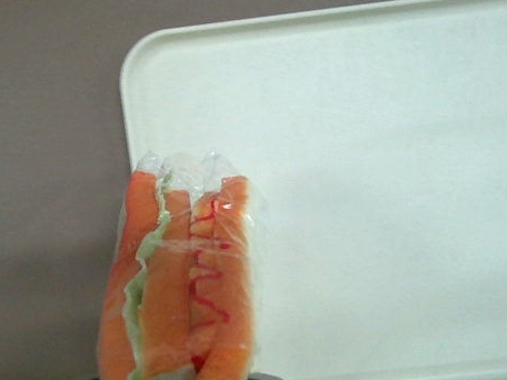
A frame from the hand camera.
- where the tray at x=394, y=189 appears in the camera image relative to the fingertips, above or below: above
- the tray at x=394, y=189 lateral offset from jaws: right 13 cm
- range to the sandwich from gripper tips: 6 cm
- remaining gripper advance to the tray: 14 cm
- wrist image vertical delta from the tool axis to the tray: up 5 cm
